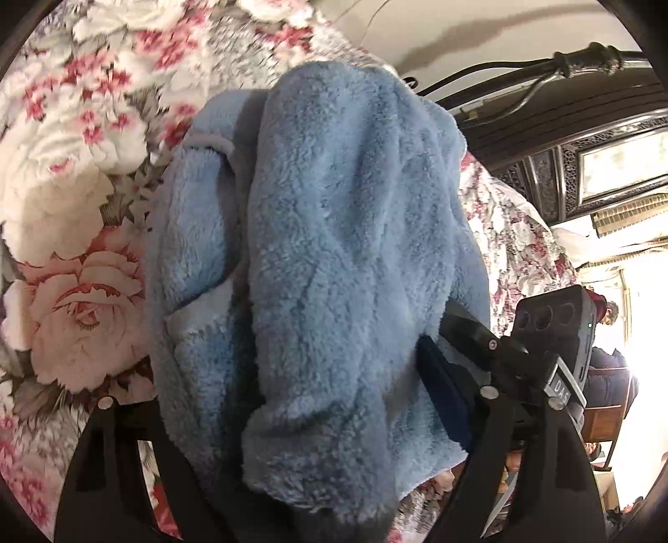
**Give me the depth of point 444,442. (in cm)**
9.5 cm

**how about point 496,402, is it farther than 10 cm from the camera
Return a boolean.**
False

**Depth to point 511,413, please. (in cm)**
6.1 cm

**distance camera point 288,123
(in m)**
0.070 m

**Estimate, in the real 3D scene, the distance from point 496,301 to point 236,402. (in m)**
0.571 m

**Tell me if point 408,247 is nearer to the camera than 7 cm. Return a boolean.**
False

